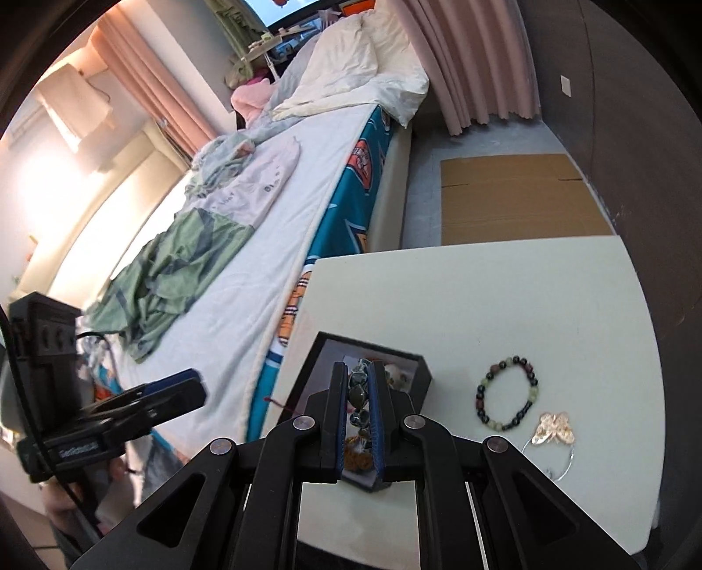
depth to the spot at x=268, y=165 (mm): 760
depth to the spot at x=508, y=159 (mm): 1006
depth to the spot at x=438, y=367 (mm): 252
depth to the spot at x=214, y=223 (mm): 577
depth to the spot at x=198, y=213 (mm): 603
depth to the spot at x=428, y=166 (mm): 1196
